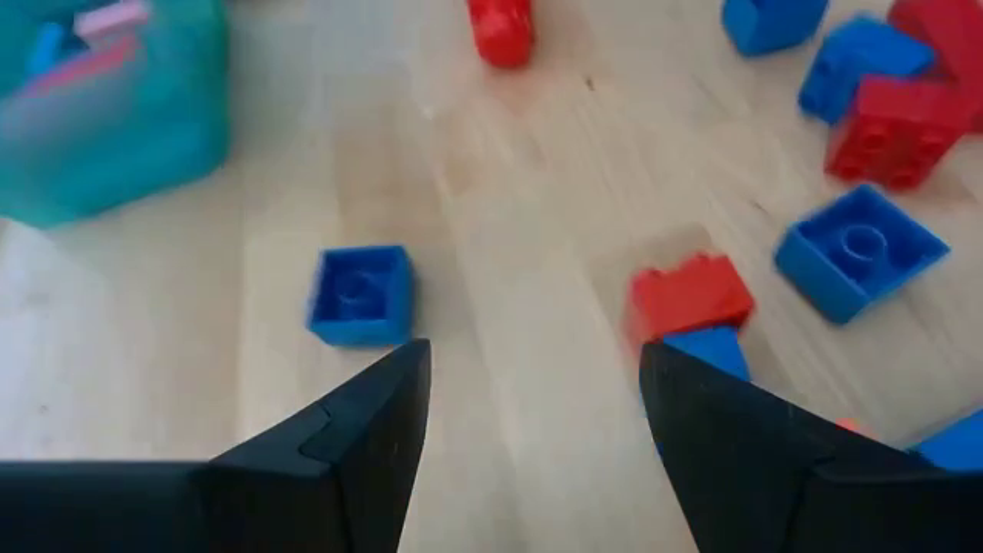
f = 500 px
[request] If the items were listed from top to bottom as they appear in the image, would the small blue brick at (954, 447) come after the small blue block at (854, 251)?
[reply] yes
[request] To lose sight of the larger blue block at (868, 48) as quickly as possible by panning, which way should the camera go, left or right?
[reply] left
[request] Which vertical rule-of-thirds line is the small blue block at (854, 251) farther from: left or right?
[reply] left
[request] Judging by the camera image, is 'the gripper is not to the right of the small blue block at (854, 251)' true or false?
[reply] true
